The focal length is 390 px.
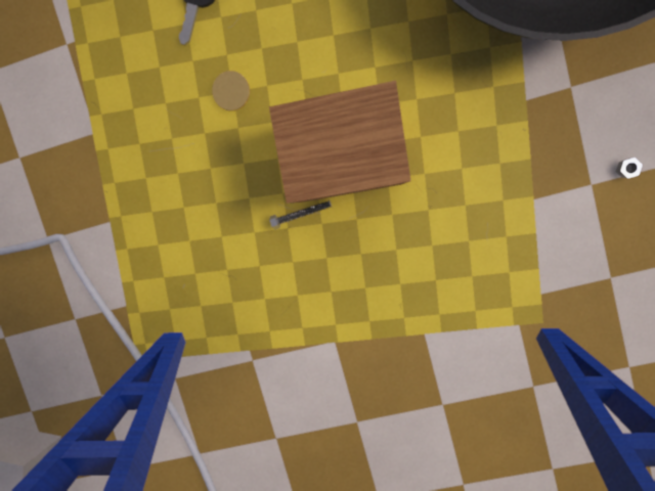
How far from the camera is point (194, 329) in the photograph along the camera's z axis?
0.260 m

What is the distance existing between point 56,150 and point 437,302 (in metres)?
0.264

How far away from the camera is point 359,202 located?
240 mm

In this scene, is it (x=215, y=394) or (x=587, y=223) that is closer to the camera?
(x=587, y=223)

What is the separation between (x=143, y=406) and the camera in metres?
0.080

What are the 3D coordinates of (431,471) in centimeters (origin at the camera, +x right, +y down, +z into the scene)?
(6.8, 14.8, 25.7)

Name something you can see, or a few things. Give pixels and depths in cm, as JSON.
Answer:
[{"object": "nut", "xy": [634, 171], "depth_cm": 22.0}, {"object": "bolt", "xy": [297, 214], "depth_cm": 23.8}, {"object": "block", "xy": [341, 143], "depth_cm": 18.6}, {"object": "coin", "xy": [230, 90], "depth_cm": 23.7}]

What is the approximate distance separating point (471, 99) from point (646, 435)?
195 mm

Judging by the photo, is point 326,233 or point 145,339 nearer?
point 326,233

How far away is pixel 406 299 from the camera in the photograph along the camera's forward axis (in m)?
0.244

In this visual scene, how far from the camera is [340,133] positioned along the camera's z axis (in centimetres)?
18.5

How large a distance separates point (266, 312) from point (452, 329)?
0.119 meters

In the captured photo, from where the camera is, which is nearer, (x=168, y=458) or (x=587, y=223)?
(x=587, y=223)

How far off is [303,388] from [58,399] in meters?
0.176

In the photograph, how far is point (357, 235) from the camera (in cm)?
24.2

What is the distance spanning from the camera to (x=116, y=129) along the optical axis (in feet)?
0.817

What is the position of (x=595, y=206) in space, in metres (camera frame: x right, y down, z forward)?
(0.156, -0.023, 0.227)

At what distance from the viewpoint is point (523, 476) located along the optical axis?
25.1cm
